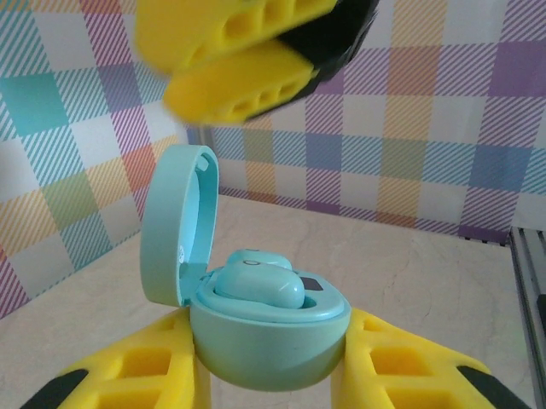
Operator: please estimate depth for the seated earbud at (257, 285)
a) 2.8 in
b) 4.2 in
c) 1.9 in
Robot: a
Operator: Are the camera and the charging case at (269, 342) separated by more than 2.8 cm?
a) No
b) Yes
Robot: b
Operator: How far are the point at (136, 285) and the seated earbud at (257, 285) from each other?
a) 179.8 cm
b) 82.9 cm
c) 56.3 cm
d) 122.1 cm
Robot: c
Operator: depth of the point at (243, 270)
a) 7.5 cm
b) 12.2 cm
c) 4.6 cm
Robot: a
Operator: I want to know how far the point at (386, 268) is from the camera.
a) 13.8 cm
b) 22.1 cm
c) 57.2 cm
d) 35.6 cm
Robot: c
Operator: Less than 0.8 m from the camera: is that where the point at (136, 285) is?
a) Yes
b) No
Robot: a
